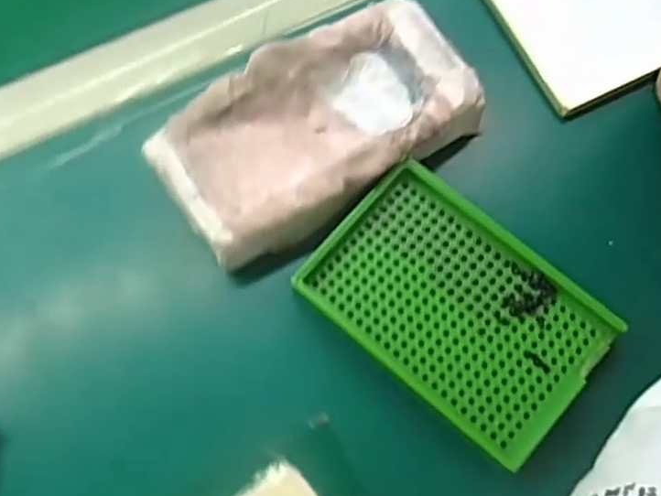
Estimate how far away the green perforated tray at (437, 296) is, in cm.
33.7
